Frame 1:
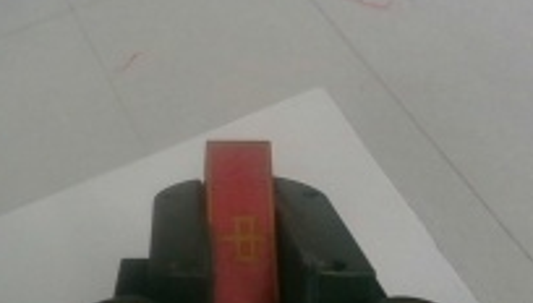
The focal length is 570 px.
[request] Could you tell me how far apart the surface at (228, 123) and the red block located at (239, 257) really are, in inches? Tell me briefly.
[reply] The distance is about 4.9 inches.
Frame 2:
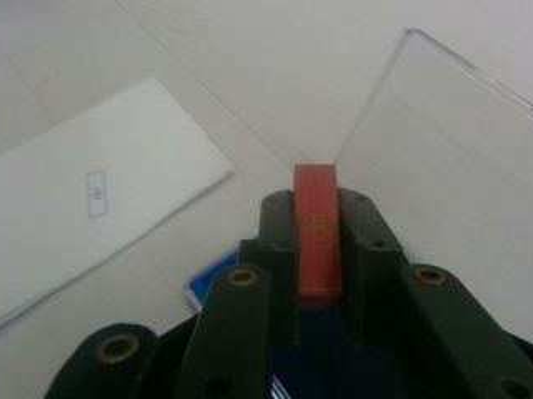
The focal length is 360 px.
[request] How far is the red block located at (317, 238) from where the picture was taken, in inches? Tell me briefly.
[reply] Looks like 3.6 inches.
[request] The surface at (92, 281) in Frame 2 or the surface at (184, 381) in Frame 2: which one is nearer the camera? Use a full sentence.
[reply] The surface at (184, 381) in Frame 2 is closer to the camera.
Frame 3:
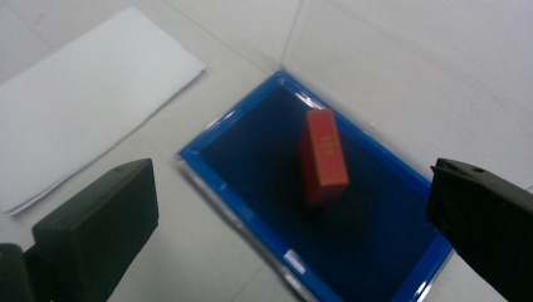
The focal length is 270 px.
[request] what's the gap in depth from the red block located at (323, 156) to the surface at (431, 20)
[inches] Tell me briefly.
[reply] by 4.2 inches
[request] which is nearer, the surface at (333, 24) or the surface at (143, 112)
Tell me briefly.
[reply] The surface at (143, 112) is closer to the camera.
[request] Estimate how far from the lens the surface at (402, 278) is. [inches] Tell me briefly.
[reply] Maybe 4.9 inches.
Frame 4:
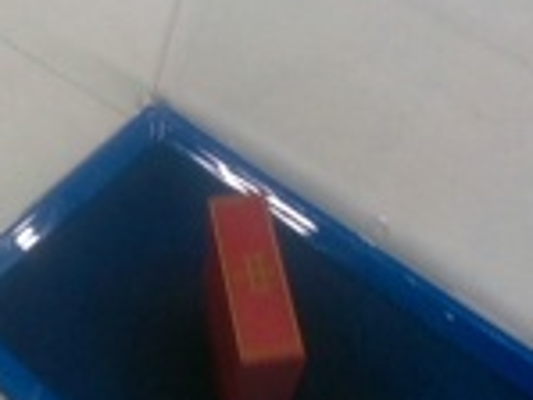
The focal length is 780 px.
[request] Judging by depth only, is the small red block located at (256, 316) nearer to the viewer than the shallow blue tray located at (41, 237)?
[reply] Yes
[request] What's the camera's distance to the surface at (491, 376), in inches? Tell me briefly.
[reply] That's 6.7 inches.
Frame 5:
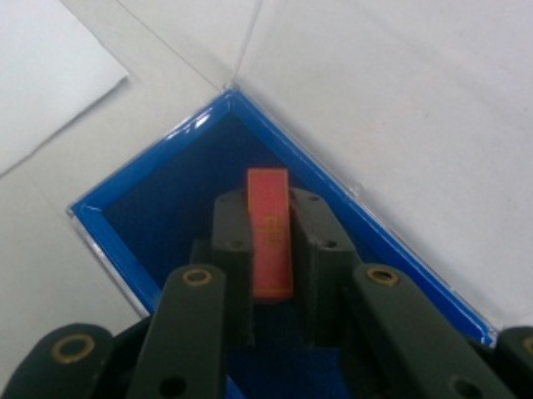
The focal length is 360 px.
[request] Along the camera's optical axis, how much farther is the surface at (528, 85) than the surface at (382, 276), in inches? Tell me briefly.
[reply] Around 4.3 inches deeper.
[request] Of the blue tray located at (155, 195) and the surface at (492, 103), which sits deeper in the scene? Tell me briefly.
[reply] The more distant is the surface at (492, 103).
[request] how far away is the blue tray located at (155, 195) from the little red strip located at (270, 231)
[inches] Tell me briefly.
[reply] Roughly 2.4 inches in a straight line.
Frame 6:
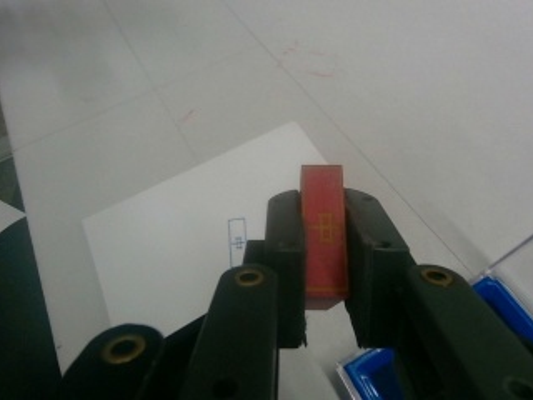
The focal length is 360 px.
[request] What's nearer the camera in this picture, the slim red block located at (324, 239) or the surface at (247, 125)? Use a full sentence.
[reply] The slim red block located at (324, 239) is nearer the lens.
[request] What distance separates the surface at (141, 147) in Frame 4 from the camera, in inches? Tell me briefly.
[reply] The surface at (141, 147) in Frame 4 sits about 7.8 inches away.
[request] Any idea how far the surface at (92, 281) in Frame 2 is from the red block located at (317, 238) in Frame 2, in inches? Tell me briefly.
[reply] That's roughly 5.5 inches.
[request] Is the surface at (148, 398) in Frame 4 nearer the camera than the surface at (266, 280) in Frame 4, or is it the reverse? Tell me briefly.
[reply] The surface at (266, 280) in Frame 4 is nearer.
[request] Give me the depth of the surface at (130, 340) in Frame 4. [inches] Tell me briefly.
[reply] 6.6 inches, roughly.
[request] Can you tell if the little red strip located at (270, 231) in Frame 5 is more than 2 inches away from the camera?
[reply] Yes
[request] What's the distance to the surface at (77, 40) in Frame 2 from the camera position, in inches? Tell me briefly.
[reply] Roughly 10.8 inches from the viewpoint.
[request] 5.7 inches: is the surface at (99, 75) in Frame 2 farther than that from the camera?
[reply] Yes
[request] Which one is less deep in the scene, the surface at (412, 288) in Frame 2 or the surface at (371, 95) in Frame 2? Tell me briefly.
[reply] The surface at (412, 288) in Frame 2 is nearer.
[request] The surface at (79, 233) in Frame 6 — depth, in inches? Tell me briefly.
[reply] It's roughly 8.6 inches from the lens.
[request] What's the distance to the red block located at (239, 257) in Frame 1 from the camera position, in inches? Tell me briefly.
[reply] Close to 3.5 inches.
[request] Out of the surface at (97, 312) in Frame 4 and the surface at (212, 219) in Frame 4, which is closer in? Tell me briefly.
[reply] I'd say the surface at (212, 219) in Frame 4.
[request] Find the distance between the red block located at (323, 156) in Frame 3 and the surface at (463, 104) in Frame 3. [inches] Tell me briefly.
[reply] 5.3 inches or so.
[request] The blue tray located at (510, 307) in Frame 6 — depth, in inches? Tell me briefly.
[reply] I'd say 6.0 inches.
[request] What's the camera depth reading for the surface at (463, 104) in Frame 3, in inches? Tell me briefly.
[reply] Depth: 7.0 inches.
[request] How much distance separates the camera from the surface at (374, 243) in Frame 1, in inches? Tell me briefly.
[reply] Looks like 7.3 inches.
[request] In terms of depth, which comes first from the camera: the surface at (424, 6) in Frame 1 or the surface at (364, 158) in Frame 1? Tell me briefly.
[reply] The closer one is the surface at (364, 158) in Frame 1.
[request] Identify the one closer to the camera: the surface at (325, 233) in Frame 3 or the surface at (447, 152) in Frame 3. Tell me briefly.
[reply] Looks like the surface at (325, 233) in Frame 3.
